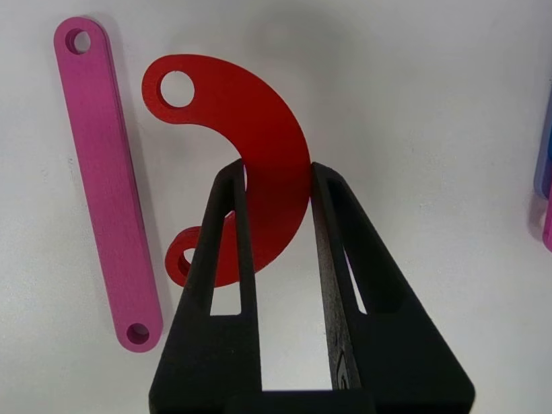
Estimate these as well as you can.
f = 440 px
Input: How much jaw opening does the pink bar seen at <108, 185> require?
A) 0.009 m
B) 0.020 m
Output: B)
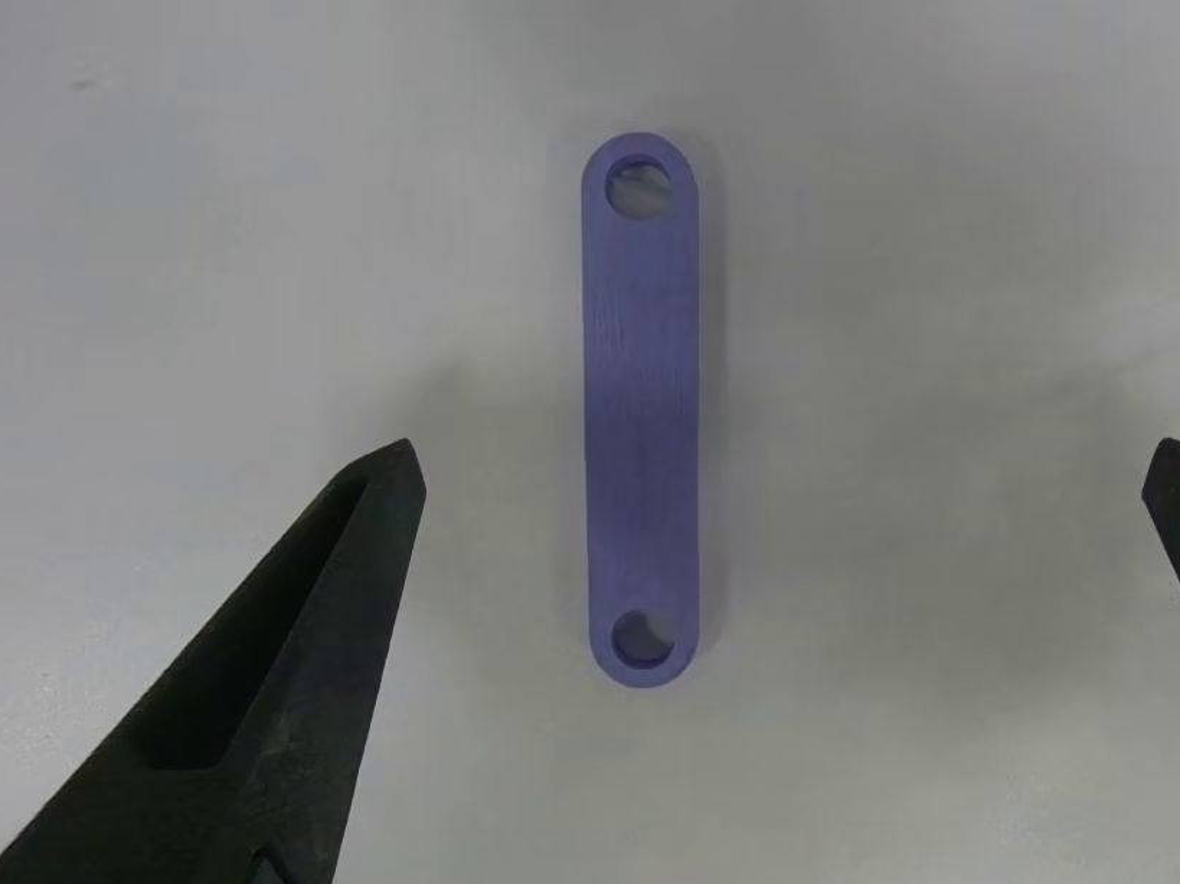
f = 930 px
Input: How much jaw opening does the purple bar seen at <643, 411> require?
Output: 0.018 m
